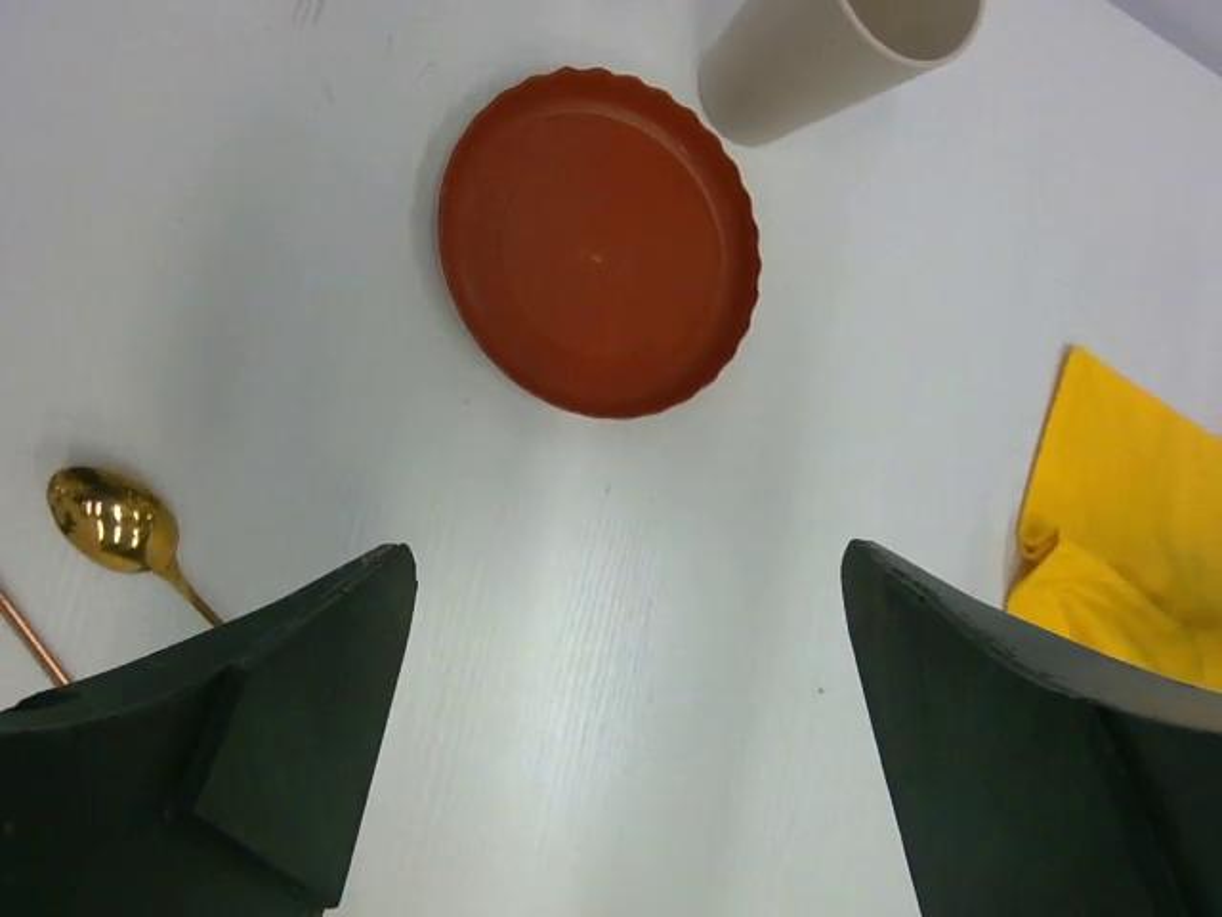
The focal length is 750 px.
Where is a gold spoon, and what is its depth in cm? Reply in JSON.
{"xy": [107, 514], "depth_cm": 27.9}
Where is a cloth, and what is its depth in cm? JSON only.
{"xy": [1121, 507], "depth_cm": 55.0}
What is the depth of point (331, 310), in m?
0.339
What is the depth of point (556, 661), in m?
0.381
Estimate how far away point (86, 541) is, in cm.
28.0
